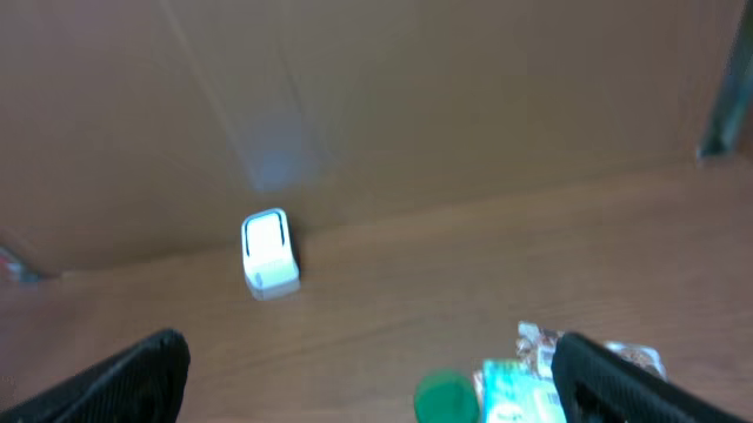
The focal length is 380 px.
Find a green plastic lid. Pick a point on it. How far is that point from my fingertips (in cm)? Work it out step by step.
Where the fingertips would meet: at (372, 349), depth ≈ 9.5 cm
Green plastic lid: at (445, 403), depth ≈ 38.6 cm
Forward = object depth - fingertip depth = 38.6 - 9.5 = 29.1 cm
Right of the fingertips ≈ 7.4 cm
Down from the fingertips ≈ 16.3 cm
Total distance = √(forward² + right² + down²) = √(29.1² + 7.4² + 16.3²) = 34.2 cm
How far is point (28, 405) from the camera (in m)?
0.059
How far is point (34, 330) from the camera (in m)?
0.783
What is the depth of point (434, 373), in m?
0.501
